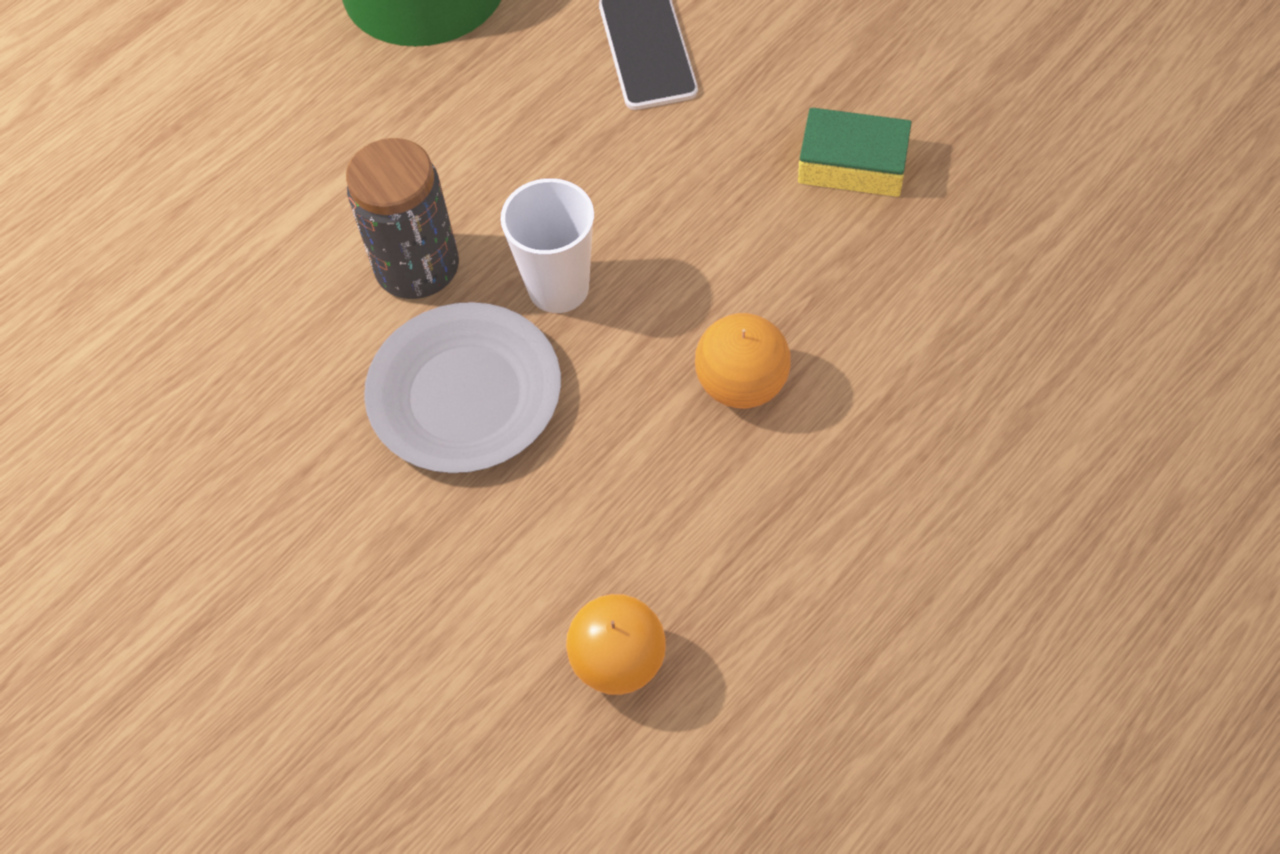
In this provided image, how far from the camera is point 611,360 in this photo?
127.4cm

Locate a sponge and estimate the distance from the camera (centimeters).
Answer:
(854, 151), 132.4 centimeters

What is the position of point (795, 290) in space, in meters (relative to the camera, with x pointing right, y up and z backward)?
(0.135, 0.118, -1.301)

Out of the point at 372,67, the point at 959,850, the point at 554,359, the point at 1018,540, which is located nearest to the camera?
the point at 959,850

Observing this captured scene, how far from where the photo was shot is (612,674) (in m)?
1.083

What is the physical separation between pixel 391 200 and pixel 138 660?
0.409 meters

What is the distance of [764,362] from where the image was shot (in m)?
1.191

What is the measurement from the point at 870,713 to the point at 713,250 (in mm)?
436

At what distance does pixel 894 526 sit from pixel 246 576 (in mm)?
515

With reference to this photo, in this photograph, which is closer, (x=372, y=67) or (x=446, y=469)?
(x=446, y=469)

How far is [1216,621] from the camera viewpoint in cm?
114.0

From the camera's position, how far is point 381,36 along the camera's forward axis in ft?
4.773

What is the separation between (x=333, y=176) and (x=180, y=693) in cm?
49.9

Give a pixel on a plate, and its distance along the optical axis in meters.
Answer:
[462,387], 1.263 meters

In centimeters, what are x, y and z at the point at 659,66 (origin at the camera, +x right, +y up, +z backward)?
(1.8, 34.0, -142.0)

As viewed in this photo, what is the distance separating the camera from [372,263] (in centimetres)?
128.6

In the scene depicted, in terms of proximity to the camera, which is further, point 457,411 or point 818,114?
point 818,114

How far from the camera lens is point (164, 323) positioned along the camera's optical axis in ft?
4.305

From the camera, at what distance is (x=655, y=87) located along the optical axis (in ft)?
4.617
